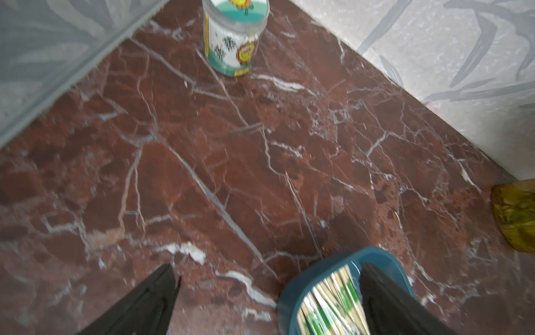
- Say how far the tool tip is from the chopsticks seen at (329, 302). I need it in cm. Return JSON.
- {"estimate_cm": 20.5}
